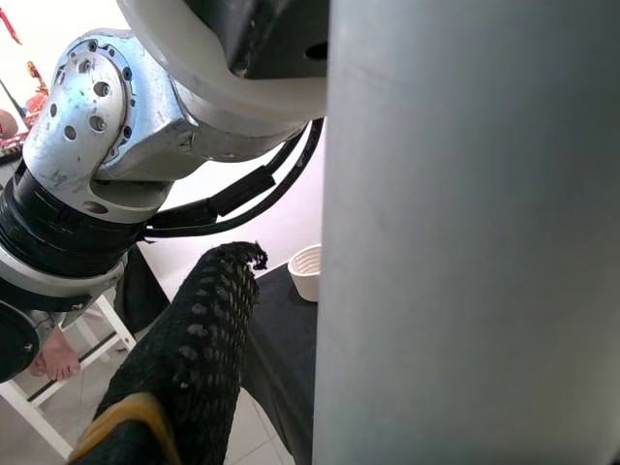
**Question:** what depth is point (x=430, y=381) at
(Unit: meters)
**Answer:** That's 0.061 m.

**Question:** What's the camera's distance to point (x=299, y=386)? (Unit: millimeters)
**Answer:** Approximately 349 mm.

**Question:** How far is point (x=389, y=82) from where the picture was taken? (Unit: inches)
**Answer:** Maybe 2.0 in.

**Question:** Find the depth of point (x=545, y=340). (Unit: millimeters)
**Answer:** 56 mm.

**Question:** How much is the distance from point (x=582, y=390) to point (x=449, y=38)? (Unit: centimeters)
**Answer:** Estimated: 5.6 cm.

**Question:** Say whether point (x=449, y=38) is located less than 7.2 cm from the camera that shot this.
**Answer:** Yes.

